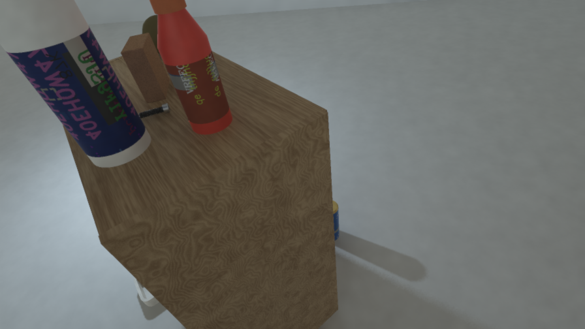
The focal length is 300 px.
Distance of the box at pixel (146,67) relative to the surface at (580,196) in inches? Return JSON. Answer: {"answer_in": 45.9}
How much distance separates the camera from the bottle at pixel (191,67) in inches? Return JSON. Answer: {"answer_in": 11.4}
How far is the box at pixel (146,67) from where the picture was taken in inches? Return JSON. Answer: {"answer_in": 15.3}
